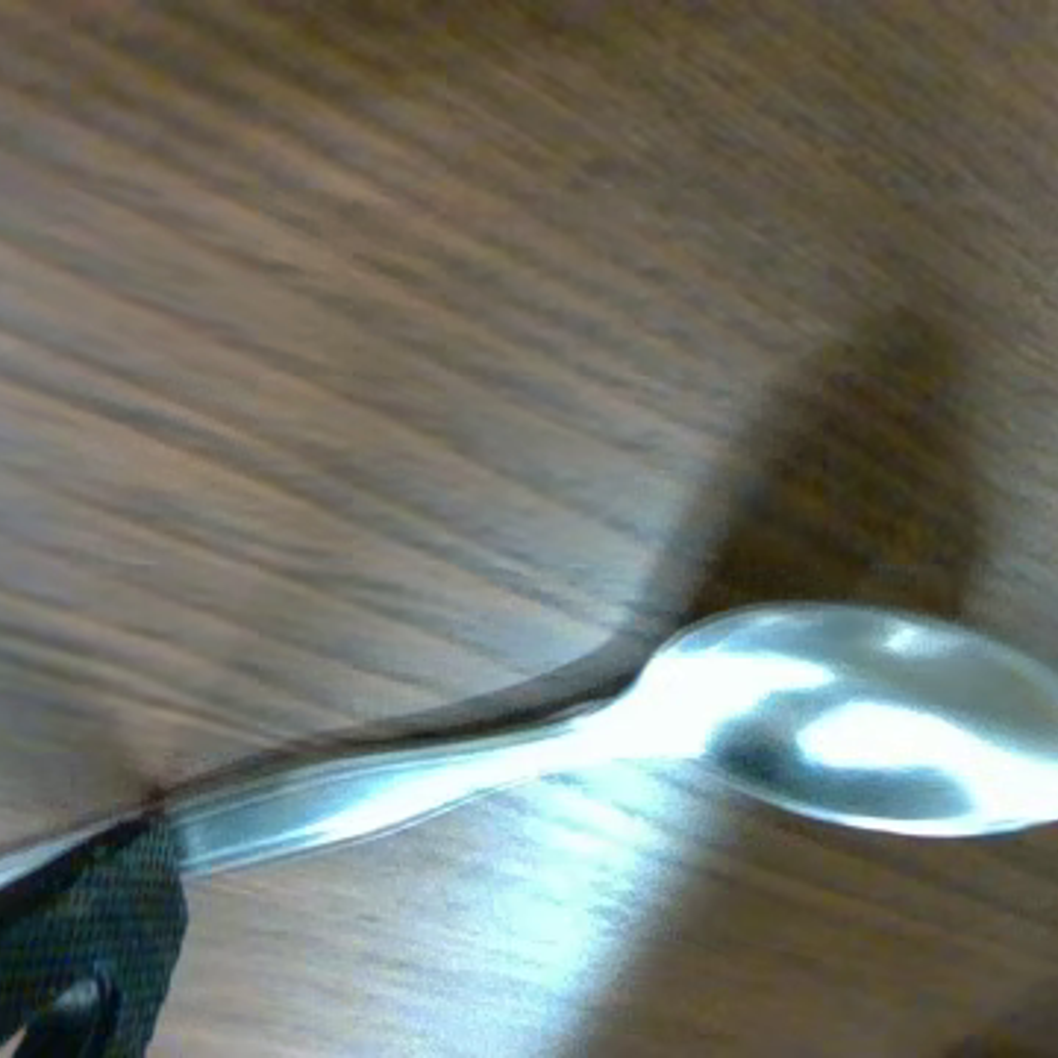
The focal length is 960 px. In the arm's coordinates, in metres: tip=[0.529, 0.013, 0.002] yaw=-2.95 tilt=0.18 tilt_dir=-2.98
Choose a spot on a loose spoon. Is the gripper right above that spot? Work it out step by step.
Loose spoon: pixel (874, 721)
Where the gripper would land: (609, 789)
Error right in the image ≈ 0.027 m
Error up in the image ≈ 0.011 m
Image right, in the arm's axes = (cos(yaw), sin(yaw)) = (cos(-2.95), sin(-2.95)) = (-0.982, -0.190)
Image up, in the arm's axes = (-sin(yaw), cos(yaw)) = (0.190, -0.982)
Move = error right · image right + error up · image up = 0.027 · (-0.982, -0.190) + 0.011 · (0.190, -0.982) = (-0.024, -0.016) m
Goal = tip + move = (0.529, 0.013) + (-0.024, -0.016) = (0.505, -0.003) m
Distance to move = √((-0.024)² + (-0.016)²) = 0.029 m
Lined up (within 0.02 m)? 0.029 ≥ 0.02, so no
